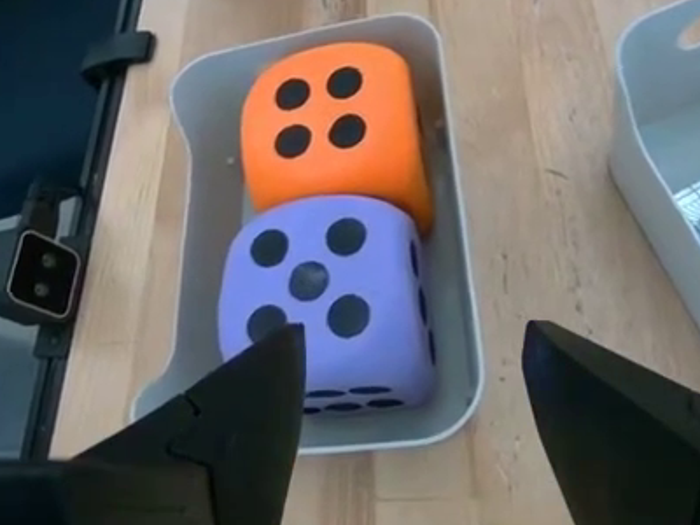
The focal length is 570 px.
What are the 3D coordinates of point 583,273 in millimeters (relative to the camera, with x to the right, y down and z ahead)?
(114, 5, 275)

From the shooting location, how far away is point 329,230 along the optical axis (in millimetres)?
226

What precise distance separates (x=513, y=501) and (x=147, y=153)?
0.30 metres

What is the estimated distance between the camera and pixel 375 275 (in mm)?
213

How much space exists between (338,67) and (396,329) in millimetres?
126

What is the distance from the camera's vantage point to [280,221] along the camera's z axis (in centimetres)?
23.4

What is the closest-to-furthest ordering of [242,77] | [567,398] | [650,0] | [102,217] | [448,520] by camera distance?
1. [567,398]
2. [448,520]
3. [242,77]
4. [650,0]
5. [102,217]

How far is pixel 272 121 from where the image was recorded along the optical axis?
0.823ft

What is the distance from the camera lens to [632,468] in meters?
0.07

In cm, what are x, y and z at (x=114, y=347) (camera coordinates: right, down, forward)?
(-13.6, 4.9, 32.9)

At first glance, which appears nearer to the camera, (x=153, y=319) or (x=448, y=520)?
(x=448, y=520)

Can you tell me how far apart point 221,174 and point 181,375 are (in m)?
0.12

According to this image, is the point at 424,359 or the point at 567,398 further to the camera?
the point at 424,359

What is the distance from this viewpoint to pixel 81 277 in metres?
0.35

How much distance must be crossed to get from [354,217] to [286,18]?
234 mm

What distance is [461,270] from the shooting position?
11.40 inches

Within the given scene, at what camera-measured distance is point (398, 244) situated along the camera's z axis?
22.1cm

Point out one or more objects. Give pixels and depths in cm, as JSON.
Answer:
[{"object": "purple die", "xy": [319, 300], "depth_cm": 21.4}, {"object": "pale grey plastic tray", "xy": [198, 335], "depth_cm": 27.4}, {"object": "orange die", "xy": [331, 126], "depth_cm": 24.2}]
